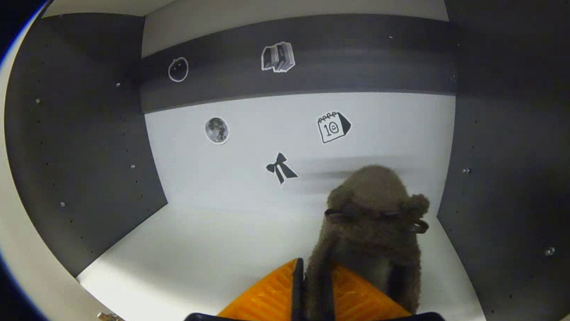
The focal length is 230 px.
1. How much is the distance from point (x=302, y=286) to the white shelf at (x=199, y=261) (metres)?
0.219 m
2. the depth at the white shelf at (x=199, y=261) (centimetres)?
26.5 cm
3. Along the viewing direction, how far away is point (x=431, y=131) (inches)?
9.9 in
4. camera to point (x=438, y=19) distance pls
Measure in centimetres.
18.5 cm
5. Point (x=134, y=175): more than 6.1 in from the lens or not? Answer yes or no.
Yes
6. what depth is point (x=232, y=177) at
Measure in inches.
14.2 in
